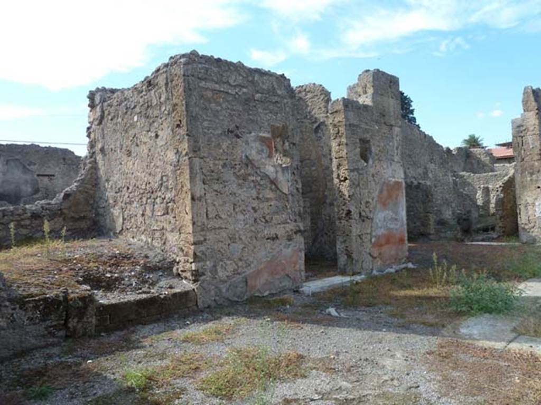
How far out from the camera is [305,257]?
1001cm

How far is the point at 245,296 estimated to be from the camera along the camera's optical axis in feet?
18.9

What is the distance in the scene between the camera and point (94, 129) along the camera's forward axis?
292 inches

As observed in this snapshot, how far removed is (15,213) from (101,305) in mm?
3204

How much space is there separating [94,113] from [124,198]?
66.2 inches

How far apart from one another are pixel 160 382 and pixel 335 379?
120 centimetres

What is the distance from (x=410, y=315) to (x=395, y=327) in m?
0.55

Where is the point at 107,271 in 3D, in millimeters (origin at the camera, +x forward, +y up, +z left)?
(5238, -766, 1810)

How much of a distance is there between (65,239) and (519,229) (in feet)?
35.2

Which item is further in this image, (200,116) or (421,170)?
(421,170)

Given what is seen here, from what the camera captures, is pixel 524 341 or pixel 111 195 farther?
pixel 111 195

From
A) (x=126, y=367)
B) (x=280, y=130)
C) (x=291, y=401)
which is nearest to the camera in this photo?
(x=291, y=401)

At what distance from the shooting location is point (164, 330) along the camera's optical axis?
15.0 feet

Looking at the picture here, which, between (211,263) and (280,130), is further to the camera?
(280,130)

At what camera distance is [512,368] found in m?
3.38

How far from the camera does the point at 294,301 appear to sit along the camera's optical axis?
5836 millimetres

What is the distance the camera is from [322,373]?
3.36 m

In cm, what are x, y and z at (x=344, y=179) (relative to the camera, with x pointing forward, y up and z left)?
(761, 37, -120)

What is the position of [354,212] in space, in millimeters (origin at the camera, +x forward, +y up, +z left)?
(7594, -157, -1348)

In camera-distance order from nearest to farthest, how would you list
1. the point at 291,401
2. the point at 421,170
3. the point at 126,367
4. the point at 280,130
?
the point at 291,401
the point at 126,367
the point at 280,130
the point at 421,170

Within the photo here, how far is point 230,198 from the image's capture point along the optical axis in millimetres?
5699

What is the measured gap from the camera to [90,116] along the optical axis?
754 centimetres

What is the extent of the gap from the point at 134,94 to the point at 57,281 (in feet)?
9.51
